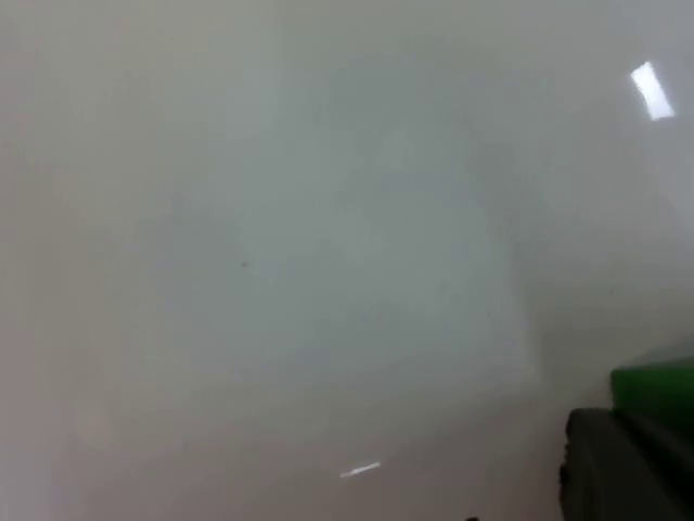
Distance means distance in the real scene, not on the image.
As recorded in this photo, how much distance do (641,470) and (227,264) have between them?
74 mm

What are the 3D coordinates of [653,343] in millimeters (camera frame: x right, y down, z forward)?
(66, 16, 147)

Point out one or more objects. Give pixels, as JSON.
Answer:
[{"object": "green cube", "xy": [656, 389]}]

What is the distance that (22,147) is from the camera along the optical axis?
11.3 cm

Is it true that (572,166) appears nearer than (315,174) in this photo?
No

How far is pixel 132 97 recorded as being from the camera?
0.397 ft

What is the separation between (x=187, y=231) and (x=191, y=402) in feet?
0.10

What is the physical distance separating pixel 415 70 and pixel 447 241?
3.7 centimetres

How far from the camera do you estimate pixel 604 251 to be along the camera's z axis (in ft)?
0.48

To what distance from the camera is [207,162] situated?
0.12m

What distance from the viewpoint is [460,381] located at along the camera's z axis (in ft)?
0.43

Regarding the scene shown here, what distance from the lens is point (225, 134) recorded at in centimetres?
12.5

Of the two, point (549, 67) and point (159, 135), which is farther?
point (549, 67)

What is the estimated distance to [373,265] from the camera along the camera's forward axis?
0.13 metres

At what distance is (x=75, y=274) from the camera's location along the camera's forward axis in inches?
4.41

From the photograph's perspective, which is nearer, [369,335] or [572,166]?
[369,335]

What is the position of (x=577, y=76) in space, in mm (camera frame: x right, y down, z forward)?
(52, -45, 155)
